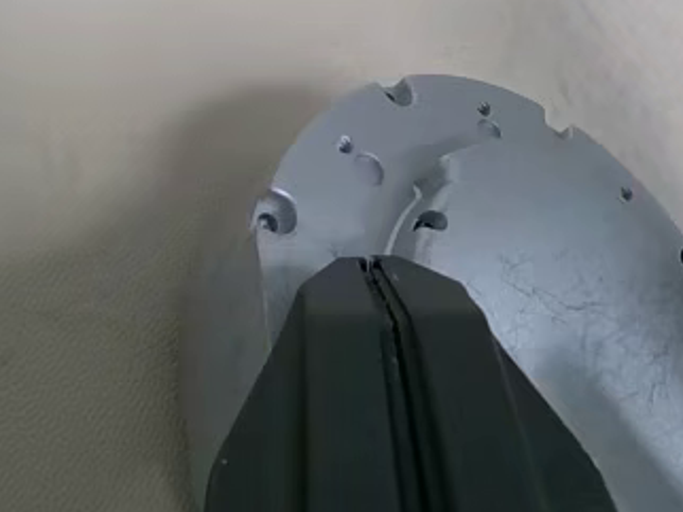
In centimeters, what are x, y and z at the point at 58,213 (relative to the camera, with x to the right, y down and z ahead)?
(-4.3, -0.6, 12.2)

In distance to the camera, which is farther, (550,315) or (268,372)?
(550,315)

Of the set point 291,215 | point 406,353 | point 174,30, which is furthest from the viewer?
point 174,30

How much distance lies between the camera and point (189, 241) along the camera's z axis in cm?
13.3

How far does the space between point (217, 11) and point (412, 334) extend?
10.1 centimetres

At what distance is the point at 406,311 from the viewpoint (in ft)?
0.257

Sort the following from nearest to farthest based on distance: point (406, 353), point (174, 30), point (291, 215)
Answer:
point (406, 353) < point (291, 215) < point (174, 30)

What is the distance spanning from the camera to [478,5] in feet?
0.671

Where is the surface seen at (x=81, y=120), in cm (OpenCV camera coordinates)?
(-4.2, -2.2, 13.0)

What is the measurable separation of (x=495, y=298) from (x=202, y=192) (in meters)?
0.052

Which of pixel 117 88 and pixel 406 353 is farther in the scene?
pixel 117 88

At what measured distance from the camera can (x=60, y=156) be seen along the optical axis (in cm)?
12.5

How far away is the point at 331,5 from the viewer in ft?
0.566

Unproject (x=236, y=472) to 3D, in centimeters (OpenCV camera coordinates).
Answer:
(-0.8, 1.6, 6.3)

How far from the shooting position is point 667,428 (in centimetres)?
12.3

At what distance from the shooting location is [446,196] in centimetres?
12.0

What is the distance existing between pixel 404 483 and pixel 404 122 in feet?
0.235

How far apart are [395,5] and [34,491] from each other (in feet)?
0.421

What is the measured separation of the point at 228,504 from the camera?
0.061 metres

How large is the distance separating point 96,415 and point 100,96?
2.06 inches

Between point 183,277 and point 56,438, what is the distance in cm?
3.2

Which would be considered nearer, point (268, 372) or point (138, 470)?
point (268, 372)

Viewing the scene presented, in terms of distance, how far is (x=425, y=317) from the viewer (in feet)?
0.248
